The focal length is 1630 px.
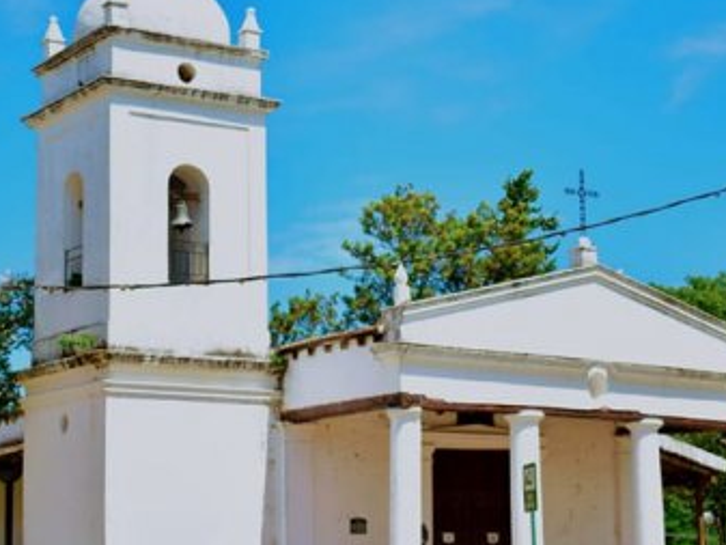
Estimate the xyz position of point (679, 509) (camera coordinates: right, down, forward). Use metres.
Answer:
(10.18, 7.62, 52.39)

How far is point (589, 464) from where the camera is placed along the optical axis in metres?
33.0

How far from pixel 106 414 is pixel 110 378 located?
0.62 m

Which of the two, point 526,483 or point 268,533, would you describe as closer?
point 526,483

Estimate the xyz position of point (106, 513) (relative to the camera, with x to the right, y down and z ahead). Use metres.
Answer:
(-4.26, 4.01, 27.10)

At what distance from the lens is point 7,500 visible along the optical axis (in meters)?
31.9

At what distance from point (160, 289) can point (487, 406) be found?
6021mm

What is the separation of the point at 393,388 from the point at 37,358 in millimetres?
6964

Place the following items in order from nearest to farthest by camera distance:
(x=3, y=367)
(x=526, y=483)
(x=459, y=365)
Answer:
(x=526, y=483)
(x=459, y=365)
(x=3, y=367)

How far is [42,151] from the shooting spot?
101ft

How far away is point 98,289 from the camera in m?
28.4

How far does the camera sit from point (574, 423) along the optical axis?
32727mm

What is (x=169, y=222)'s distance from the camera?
95.6 feet

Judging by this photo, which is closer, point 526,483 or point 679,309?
point 526,483

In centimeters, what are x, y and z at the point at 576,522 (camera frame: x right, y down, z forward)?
(427, 500, 3260)

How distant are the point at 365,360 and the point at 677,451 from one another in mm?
9266

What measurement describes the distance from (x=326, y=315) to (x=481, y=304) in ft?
66.8

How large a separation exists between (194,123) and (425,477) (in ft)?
26.1

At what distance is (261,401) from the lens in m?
29.1

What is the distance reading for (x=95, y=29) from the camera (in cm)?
2962

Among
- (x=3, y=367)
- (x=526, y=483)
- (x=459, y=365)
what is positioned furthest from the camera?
(x=3, y=367)

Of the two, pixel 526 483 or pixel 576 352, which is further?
pixel 576 352

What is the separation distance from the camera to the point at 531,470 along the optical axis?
21515 mm
